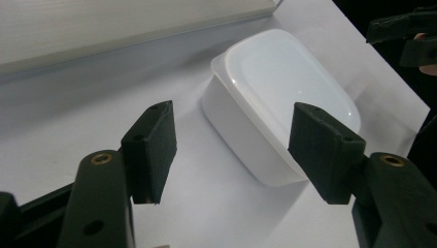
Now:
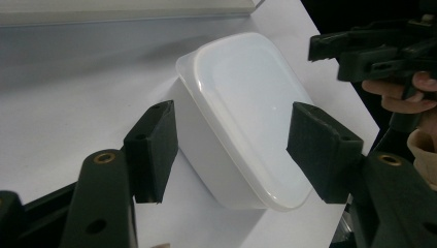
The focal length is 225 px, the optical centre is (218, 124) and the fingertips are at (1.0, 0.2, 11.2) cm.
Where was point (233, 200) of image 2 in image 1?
[271, 178]
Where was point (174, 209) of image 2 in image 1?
[216, 192]
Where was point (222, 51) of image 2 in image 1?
[248, 48]
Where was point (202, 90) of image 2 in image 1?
[235, 83]
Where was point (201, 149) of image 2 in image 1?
[238, 134]
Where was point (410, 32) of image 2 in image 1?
out of view
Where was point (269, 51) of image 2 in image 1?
[292, 44]
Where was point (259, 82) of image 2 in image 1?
[284, 71]
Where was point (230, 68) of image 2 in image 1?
[257, 62]
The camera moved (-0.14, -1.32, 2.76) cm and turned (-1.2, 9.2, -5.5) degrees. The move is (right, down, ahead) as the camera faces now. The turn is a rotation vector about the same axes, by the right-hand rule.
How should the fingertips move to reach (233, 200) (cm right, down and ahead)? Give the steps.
Same point in image 1: (271, 178)
Lens distortion: small
Without the rotation = (271, 178) rotated by (1.2, -9.2, 5.5) degrees = (229, 175)
Disparity in y = 175 − 200 = -25 px
Pixels from centre = 175 − 124 = 51 px
Depth = (focal length × move down − pixels from centre × move ahead) ÷ disparity = (225 × (-1.32) − 51 × 2.76) ÷ (-25) = (-297 − 140.76) ÷ (-25) = -437.76 ÷ (-25) = 17.5 cm
Right of the camera = (x − centre x) × depth ÷ focal length = (233 − 218) × 17.5 ÷ 225 = 1.2 cm
Down from the camera = (y − centre y) × depth ÷ focal length = (200 − 124) × 17.5 ÷ 225 = 5.9 cm
From the fingertips = (right, down, depth) − fingertips = (1.2, 5.9, 17.5) − (1.0, 0.2, 11.2) = (0.2, 5.7, 6.3) cm
Between the fingers? no
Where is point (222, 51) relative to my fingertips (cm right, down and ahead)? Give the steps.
Same point in image 1: (248, 48)
Lens distortion: small
Without the rotation = (248, 48) rotated by (1.2, -9.2, 5.5) degrees = (219, 45)
Disparity in y = 45 − 51 = -6 px, too small to triangulate
Depth ≈ 15.7 cm
Right of the camera = (x − centre x) × depth ÷ focal length = (222 − 218) × 15.7 ÷ 225 = 0.3 cm
Down from the camera = (y − centre y) × depth ÷ focal length = (51 − 124) × 15.7 ÷ 225 = -5.1 cm
From the fingertips = (right, down, depth) − fingertips = (0.3, -5.1, 15.7) − (1.0, 0.2, 11.2) = (-0.7, -5.3, 4.5) cm
Between the fingers? no
